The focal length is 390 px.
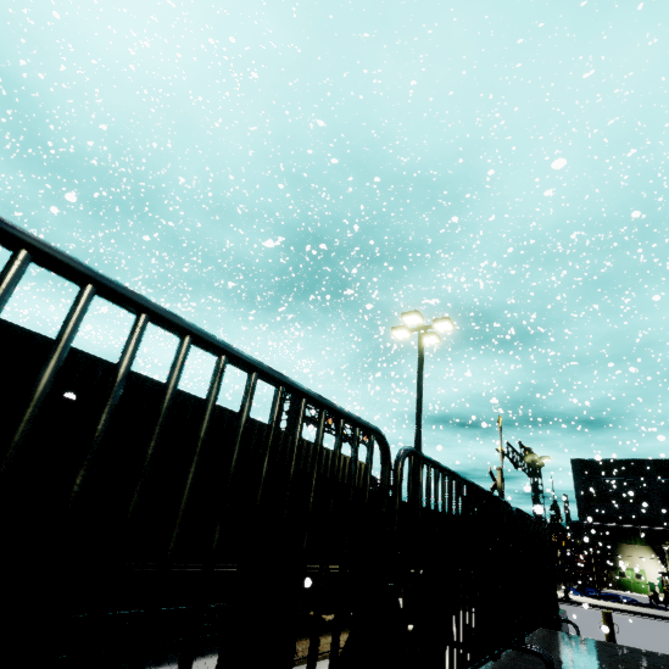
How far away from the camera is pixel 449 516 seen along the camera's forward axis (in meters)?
1.81

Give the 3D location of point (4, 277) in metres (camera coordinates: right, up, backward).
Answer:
(-0.46, 0.08, -0.56)

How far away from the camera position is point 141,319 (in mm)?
712

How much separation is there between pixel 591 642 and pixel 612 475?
5836 cm

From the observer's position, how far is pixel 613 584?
4403 cm

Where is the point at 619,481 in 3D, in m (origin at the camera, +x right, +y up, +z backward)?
(36.45, -18.97, -48.07)

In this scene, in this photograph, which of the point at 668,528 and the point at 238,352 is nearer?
the point at 238,352

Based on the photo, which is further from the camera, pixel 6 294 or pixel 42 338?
pixel 42 338

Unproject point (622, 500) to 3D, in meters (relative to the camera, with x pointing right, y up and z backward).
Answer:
(36.00, -20.86, -47.01)

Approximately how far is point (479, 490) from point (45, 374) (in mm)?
2246

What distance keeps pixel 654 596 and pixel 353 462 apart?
50.8 metres

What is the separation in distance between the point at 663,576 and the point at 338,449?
49749mm

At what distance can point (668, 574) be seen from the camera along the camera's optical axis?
106ft

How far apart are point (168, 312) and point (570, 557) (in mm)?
48283

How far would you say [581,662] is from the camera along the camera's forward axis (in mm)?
2739

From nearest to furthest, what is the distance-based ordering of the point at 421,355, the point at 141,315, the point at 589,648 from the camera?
the point at 141,315
the point at 589,648
the point at 421,355

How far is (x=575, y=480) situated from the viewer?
5045 cm

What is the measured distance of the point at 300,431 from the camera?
1.01m

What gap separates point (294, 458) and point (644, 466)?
62595 mm

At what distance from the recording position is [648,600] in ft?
112

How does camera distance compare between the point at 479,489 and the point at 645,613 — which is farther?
the point at 645,613

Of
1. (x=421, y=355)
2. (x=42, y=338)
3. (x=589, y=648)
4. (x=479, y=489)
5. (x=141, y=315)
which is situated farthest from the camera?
(x=421, y=355)

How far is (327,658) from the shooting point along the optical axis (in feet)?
24.7
